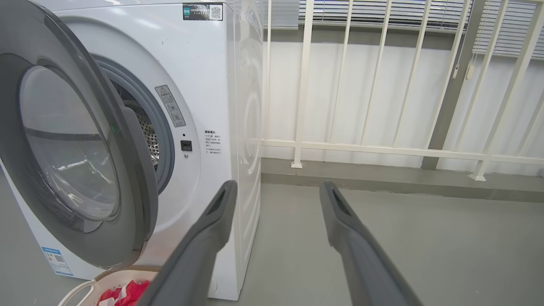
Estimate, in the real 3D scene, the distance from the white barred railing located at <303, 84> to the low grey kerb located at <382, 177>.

roughly 0.778 metres

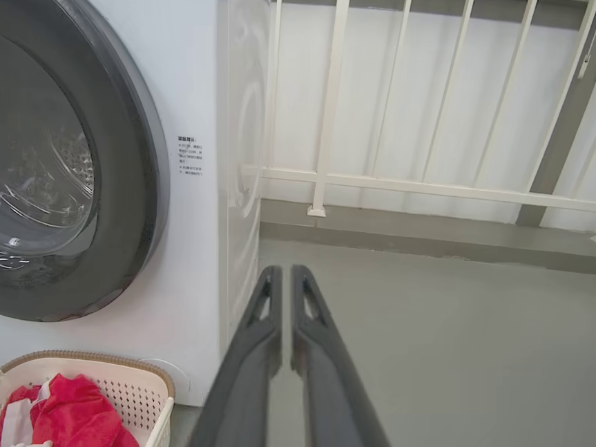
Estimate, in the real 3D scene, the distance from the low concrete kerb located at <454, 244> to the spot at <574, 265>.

roughly 0.467 metres

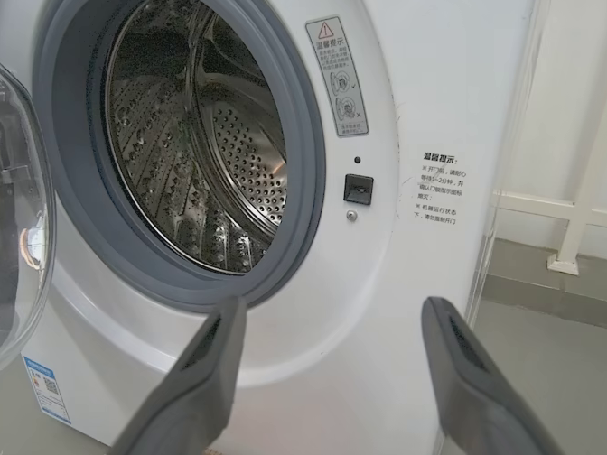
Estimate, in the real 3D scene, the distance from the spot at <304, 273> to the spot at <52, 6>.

roughly 0.350 metres

